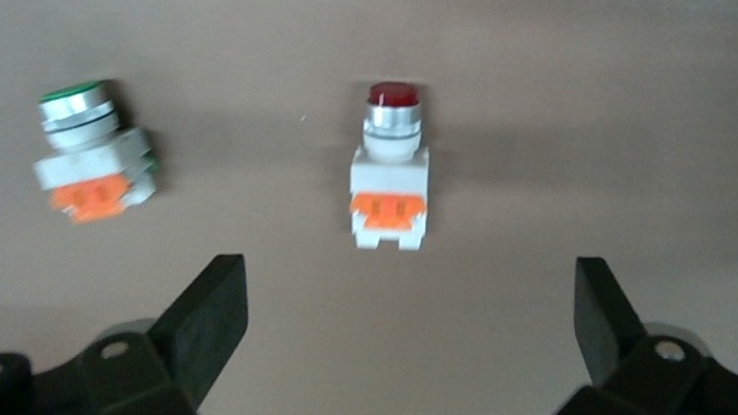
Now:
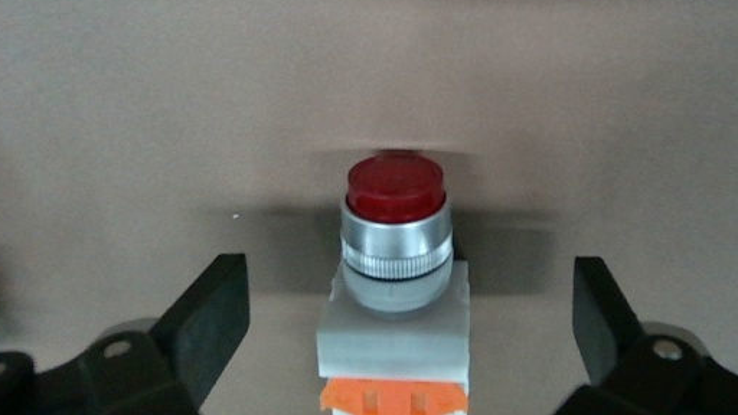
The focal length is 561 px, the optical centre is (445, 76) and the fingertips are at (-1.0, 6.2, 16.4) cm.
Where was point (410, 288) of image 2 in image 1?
[398, 143]
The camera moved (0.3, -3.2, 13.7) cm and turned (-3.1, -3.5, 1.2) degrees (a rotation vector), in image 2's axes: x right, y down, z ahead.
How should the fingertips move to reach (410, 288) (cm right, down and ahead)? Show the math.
Match in image 1: (398, 143)
Lens distortion: small
With the camera's turn undone = (398, 143) rotated by (3.1, 3.5, -1.2) degrees = (434, 113)
Disparity in y = 113 - 288 = -175 px
Pixels from centre = 113 - 76 = 37 px
Depth = (focal length * move down - pixels from centre * move ahead) / disparity = (561 * (-3.2) - 37 * 13.7) / (-175) = (-1795.2 - 506.9) / (-175) = -2302.1 / (-175) = 13.2 cm
Right of the camera = (x - centre x) * depth / focal length = (410 - 445) * 13.2 / 561 = -0.8 cm
Down from the camera = (y - centre y) * depth / focal length = (288 - 76) * 13.2 / 561 = 5.0 cm
From the fingertips = (right, down, depth) - fingertips = (-0.8, 5.0, 13.2) - (-1.0, 6.2, 16.4) = (0.2, -1.2, -3.2) cm
If I closed now, would that point be between the fingertips? maybe
